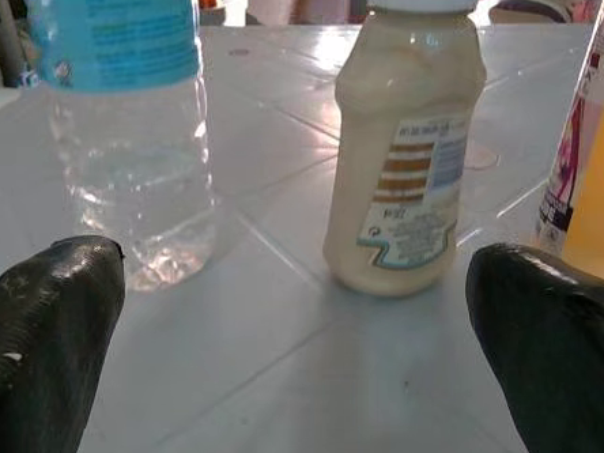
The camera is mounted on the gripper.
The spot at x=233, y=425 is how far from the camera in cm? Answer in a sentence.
I'd say 18.7 cm.
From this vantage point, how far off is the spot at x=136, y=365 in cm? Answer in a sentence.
That's 20.9 cm.
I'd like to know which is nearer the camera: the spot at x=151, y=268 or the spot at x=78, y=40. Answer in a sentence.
The spot at x=78, y=40 is the nearer one.
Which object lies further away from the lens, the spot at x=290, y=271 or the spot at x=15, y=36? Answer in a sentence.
The spot at x=15, y=36 is the farther one.
